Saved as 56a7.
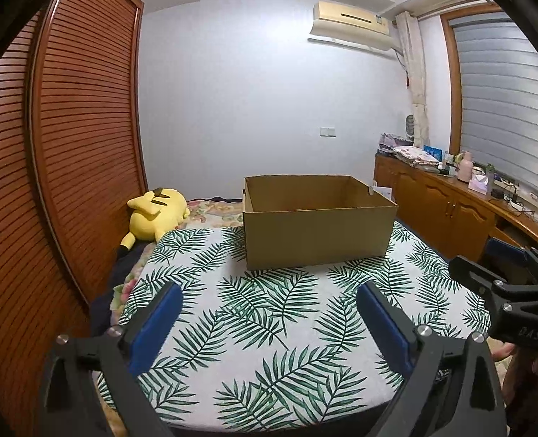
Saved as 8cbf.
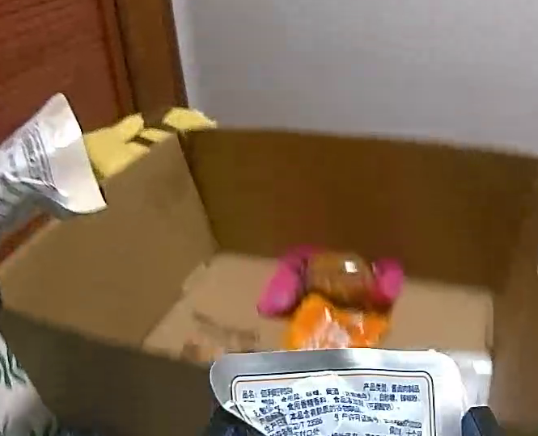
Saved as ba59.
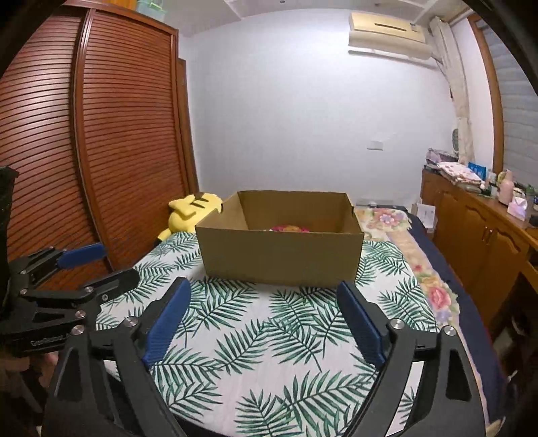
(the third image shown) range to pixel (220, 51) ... 1.647 meters
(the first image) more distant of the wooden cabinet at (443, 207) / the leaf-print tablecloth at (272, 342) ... The wooden cabinet
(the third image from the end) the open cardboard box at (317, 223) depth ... 0.377 meters
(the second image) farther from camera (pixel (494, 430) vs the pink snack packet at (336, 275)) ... The pink snack packet at (336, 275)
